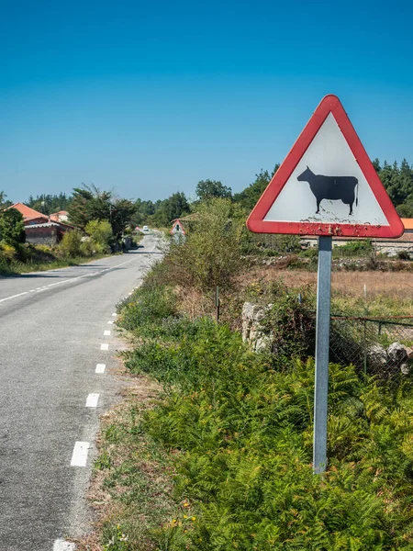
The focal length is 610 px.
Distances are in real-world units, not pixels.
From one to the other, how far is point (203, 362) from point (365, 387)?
1.99 meters

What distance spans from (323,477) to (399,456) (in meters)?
0.75

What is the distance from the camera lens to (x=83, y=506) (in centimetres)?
417

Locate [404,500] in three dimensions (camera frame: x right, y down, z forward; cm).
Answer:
(129, 146, 395)

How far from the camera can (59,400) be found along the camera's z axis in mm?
6934

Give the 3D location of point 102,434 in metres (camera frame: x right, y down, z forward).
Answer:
(-0.97, 1.49, 5.67)

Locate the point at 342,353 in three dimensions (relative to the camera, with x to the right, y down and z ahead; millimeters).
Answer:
(1577, 897, 7023)

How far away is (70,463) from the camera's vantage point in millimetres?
4984

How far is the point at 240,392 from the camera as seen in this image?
5637 mm

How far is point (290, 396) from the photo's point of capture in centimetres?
537

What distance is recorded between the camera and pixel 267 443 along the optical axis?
4.67 m

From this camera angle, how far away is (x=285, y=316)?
22.3 ft

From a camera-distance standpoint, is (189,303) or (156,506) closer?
(156,506)

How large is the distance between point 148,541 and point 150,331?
7081 millimetres

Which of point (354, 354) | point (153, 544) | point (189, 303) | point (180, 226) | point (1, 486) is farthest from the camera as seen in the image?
point (180, 226)

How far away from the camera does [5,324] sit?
1283cm

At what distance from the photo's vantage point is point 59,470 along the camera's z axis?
484cm

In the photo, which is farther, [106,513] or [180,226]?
[180,226]

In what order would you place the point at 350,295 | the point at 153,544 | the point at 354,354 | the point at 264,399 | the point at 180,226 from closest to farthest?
the point at 153,544 < the point at 264,399 < the point at 354,354 < the point at 180,226 < the point at 350,295

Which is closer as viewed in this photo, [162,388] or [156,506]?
[156,506]

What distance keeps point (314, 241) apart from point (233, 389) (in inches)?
1657

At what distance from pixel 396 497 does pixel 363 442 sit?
0.75m

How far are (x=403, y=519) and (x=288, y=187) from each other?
2060 millimetres
